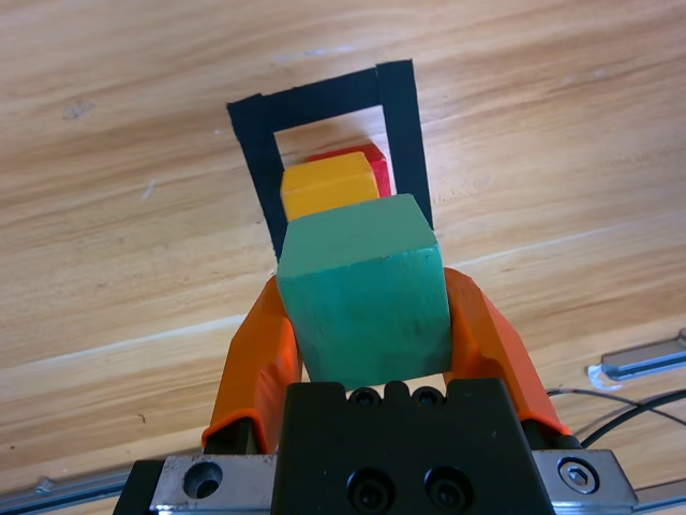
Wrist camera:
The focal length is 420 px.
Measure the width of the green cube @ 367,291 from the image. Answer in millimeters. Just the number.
41
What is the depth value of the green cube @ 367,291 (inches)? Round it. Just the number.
4
